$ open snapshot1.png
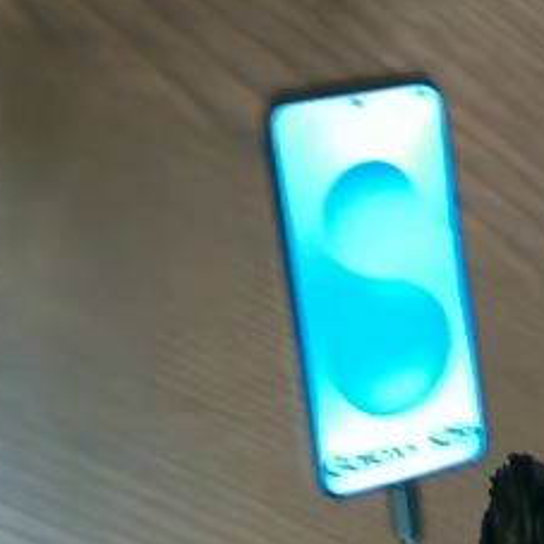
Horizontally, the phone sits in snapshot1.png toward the right.
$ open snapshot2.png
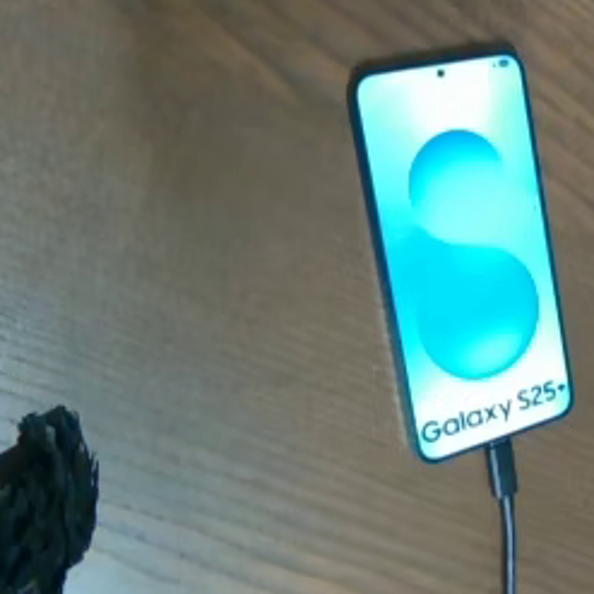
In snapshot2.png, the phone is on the right.
